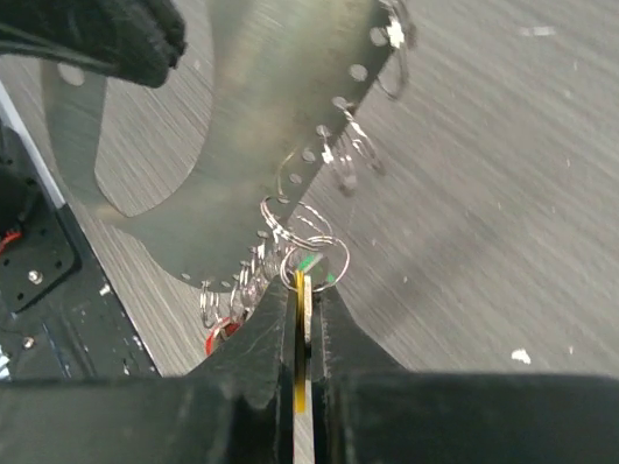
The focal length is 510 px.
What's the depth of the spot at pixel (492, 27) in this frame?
About 386 millimetres.
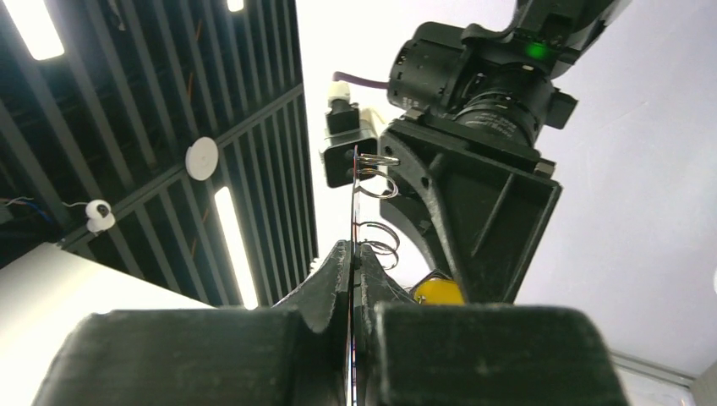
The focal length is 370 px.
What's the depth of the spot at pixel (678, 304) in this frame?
About 728 millimetres.
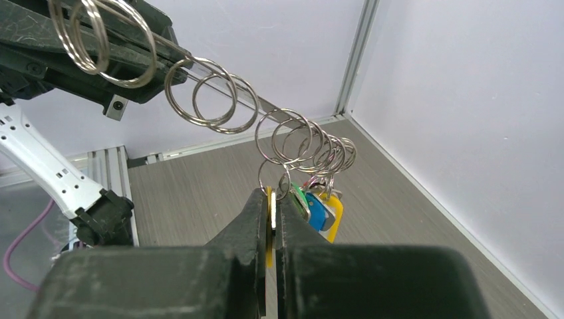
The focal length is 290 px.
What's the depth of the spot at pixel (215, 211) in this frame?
About 677 millimetres.
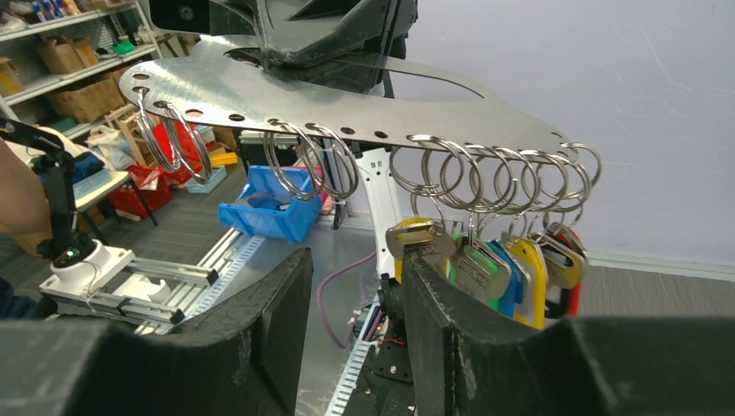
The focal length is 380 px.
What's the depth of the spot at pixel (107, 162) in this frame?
About 2794 millimetres.
